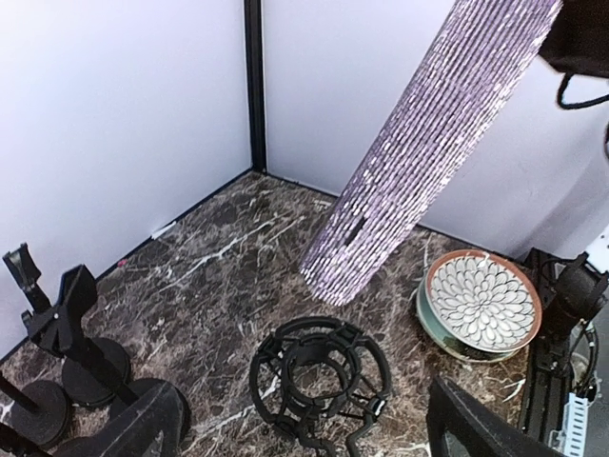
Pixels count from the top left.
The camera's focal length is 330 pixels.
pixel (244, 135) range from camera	803 millimetres
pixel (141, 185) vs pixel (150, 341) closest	Pixel (150, 341)
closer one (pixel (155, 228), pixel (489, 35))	Pixel (489, 35)
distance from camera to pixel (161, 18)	473 millimetres
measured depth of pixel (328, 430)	340 millimetres
